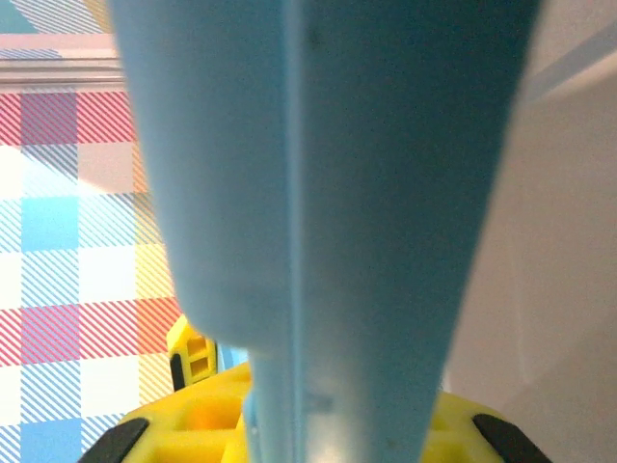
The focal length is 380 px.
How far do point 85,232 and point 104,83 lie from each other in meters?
0.247

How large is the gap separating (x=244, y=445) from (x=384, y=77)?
0.054 m

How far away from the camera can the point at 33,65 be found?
0.590 metres

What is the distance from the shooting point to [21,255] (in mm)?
591

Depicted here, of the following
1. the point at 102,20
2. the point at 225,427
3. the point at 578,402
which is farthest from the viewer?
the point at 102,20

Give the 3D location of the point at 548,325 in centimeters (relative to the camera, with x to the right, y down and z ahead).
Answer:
(18.2, 6.9, 28.0)

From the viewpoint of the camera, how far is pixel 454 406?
65 millimetres

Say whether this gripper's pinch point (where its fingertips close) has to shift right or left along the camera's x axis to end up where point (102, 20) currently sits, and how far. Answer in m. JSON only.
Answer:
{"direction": "left", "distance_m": 0.278}

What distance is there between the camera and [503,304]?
31.6 cm

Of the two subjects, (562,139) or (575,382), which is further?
(562,139)

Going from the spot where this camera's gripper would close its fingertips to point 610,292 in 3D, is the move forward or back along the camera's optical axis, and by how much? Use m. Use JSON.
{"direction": "forward", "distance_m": 0.154}

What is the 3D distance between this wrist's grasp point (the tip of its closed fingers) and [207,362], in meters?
0.143

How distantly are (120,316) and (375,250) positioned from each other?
0.643 metres

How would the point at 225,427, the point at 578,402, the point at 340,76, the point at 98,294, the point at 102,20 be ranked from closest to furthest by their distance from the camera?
the point at 340,76 < the point at 225,427 < the point at 578,402 < the point at 102,20 < the point at 98,294

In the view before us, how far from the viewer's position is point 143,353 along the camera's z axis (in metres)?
0.596

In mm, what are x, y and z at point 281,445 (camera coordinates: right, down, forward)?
(-3, 31, 55)

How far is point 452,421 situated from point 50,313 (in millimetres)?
680

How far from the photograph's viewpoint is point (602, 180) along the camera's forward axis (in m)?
0.261

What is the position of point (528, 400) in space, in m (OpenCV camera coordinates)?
(0.172, 0.129, 0.287)

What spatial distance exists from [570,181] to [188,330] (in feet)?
0.942

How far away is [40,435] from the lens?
0.571 m

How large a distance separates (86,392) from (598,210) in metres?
0.683

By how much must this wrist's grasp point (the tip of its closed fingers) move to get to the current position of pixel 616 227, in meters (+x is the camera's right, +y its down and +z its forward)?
(0.207, -0.039, 0.157)

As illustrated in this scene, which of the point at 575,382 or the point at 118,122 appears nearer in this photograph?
the point at 575,382

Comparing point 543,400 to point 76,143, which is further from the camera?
point 76,143

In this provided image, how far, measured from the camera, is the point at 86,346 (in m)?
0.588

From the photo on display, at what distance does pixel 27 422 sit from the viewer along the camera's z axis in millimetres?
570
